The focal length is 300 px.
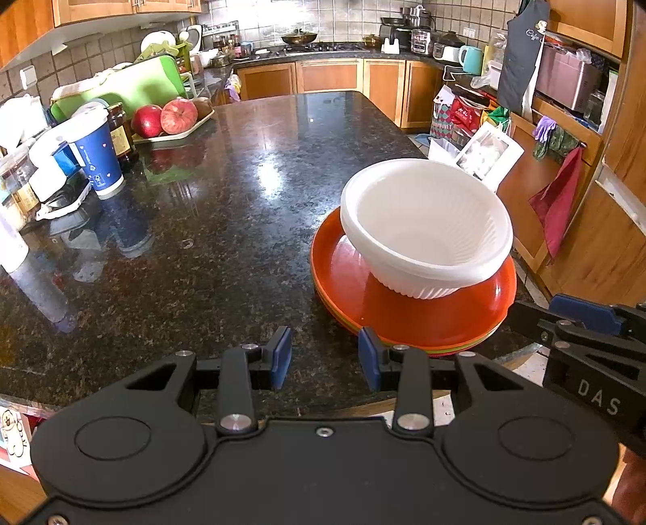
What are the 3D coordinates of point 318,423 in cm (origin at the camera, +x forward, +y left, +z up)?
(6.1, 0.2, -3.6)

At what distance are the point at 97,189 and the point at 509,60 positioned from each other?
1.77 meters

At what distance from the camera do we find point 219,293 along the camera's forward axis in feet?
0.89

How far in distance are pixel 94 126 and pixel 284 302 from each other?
0.42 meters

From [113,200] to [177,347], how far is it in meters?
0.33

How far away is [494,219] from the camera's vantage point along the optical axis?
0.21 m

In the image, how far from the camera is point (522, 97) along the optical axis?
1156mm

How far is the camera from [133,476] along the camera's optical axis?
0.04 metres

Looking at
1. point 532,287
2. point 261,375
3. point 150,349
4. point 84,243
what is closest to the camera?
point 261,375

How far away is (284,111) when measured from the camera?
0.61 m

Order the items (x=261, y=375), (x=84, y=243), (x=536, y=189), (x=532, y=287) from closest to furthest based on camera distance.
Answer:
(x=261, y=375), (x=84, y=243), (x=536, y=189), (x=532, y=287)

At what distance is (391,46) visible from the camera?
2.21m

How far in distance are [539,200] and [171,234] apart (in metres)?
1.61

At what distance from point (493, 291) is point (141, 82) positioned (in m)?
0.85

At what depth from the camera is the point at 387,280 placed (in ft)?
0.66

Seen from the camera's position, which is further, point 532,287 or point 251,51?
point 251,51

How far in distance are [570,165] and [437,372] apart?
1.48 metres

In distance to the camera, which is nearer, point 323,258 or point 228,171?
point 323,258

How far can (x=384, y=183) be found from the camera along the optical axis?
0.24m

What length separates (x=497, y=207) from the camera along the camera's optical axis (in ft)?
0.68

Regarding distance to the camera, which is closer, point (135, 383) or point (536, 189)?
point (135, 383)

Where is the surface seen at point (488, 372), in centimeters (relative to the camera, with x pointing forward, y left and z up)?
(8.0, -5.0, -3.4)

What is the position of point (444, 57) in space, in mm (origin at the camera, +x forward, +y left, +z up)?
(1881, -951, 1661)
